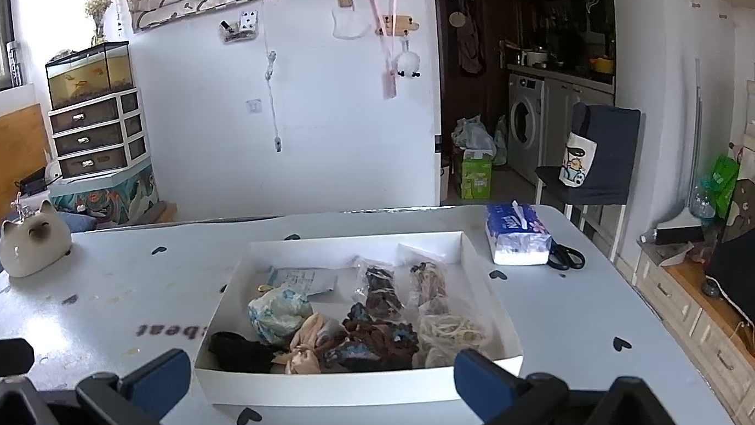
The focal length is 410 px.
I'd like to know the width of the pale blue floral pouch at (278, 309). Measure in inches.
About 2.9in.
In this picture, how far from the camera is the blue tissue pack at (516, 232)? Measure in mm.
About 544mm from the camera.
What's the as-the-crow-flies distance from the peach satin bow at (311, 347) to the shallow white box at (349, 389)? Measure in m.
My estimate is 0.074m.
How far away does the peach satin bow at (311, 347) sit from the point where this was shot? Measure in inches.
16.4in, roughly.
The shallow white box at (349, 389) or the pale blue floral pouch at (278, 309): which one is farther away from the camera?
It would be the pale blue floral pouch.
